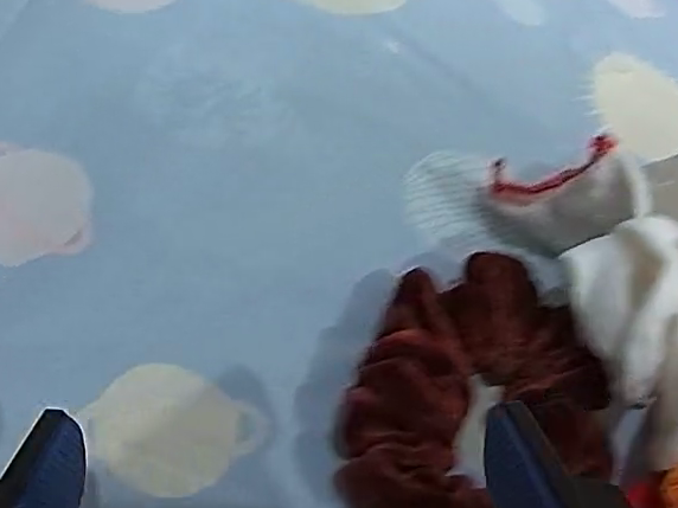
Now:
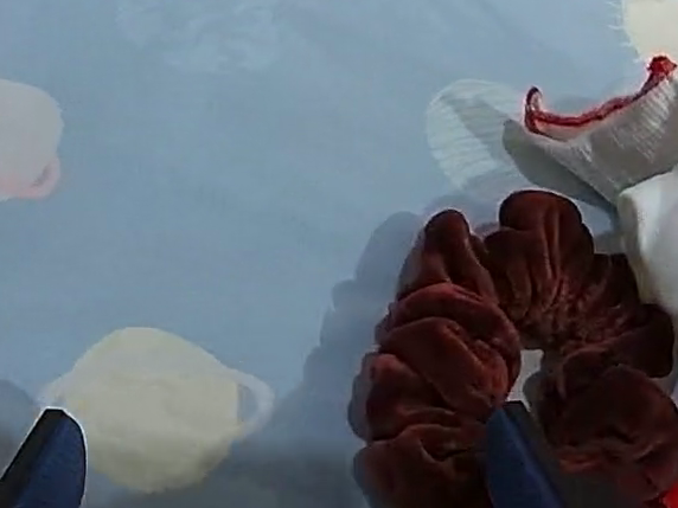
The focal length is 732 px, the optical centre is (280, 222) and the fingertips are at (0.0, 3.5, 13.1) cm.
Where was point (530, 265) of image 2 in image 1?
[485, 315]
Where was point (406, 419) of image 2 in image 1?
[372, 440]
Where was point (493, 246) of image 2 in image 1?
[454, 298]
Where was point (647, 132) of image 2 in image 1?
[591, 199]
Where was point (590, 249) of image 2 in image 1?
[537, 302]
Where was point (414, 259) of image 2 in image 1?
[388, 309]
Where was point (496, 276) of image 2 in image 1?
[456, 323]
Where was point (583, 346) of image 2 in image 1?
[530, 384]
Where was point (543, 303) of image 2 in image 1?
[496, 347]
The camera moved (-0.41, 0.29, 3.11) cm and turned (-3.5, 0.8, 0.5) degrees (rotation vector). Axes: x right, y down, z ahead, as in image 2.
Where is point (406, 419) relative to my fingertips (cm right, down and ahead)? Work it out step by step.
Same point in image 1: (372, 440)
Lens distortion: small
Corrected for the turn = (372, 440) rotated by (3.5, -0.8, -0.5) degrees = (362, 391)
Disparity in x = 362 - 406 = -44 px
Pixels from centre = 362 - 280 = 82 px
Depth = (focal length * move right - pixels from centre * move ahead) / disparity = (732 * (-0.41) - 82 * 3.11) / (-44) = (-300.12 - 255.02) / (-44) = -555.14 / (-44) = 12.6 cm
Right of the camera ~ 2.3 cm
Down from the camera ~ 3.5 cm
From the fingertips = (right, down, depth) - fingertips = (2.3, 3.5, 12.6) - (0.0, 3.5, 13.1) = (2.3, 0.0, -0.5) cm
Would closing now pinch that exact spot? maybe
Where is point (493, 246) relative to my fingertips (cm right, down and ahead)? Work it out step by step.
Same point in image 1: (454, 298)
Lens distortion: small
Corrected for the turn = (454, 298) rotated by (3.5, -0.8, -0.5) degrees = (443, 251)
Disparity in x = 443 - 493 = -50 px
Pixels from centre = 443 - 280 = 163 px
Depth = (focal length * move right - pixels from centre * move ahead) / disparity = (732 * (-0.41) - 163 * 3.11) / (-50) = (-300.12 - 506.93) / (-50) = -807.05 / (-50) = 16.1 cm
Right of the camera = (x - centre x) * depth / focal length = (493 - 280) * 16.1 / 732 = 4.7 cm
Down from the camera = (y - centre y) * depth / focal length = (246 - 222) * 16.1 / 732 = 0.5 cm
From the fingertips = (right, down, depth) - fingertips = (4.7, 0.5, 16.1) - (0.0, 3.5, 13.1) = (4.7, -3.0, 3.0) cm
Would closing now pinch that exact spot? no
